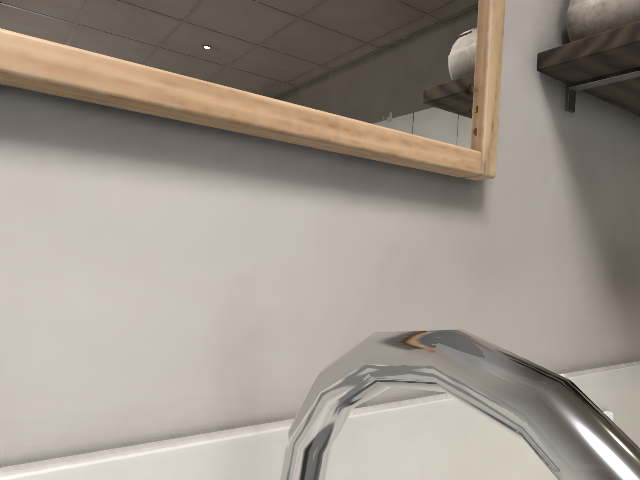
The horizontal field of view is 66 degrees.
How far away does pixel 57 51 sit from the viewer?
0.816 feet

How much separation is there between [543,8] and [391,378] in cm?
51.1

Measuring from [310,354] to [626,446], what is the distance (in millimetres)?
264

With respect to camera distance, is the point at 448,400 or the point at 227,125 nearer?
the point at 227,125

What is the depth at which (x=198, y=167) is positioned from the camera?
0.317m

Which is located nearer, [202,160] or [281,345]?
[202,160]

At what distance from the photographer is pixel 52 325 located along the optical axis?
0.272m

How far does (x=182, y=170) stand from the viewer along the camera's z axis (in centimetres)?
31.1

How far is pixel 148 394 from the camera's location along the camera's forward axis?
0.991ft

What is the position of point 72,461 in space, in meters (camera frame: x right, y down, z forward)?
(-0.136, 0.122, 0.270)

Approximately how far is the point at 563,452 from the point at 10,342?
0.867 feet

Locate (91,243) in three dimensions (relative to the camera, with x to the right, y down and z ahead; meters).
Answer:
(-0.131, 0.002, 0.282)

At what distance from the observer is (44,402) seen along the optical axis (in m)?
0.271

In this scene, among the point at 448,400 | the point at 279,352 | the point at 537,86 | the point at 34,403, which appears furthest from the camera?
the point at 537,86

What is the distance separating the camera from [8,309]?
26.0 cm

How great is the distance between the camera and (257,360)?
1.129 feet

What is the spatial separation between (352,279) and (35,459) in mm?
236

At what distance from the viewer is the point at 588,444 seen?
0.122 m

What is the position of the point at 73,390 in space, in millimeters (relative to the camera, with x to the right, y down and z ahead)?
(-140, 85, 279)

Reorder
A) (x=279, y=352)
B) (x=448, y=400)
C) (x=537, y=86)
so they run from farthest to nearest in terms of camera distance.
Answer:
(x=537, y=86)
(x=448, y=400)
(x=279, y=352)

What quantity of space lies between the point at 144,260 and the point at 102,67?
11.1 centimetres

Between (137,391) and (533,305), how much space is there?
0.415 meters

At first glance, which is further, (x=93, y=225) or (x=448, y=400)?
(x=448, y=400)
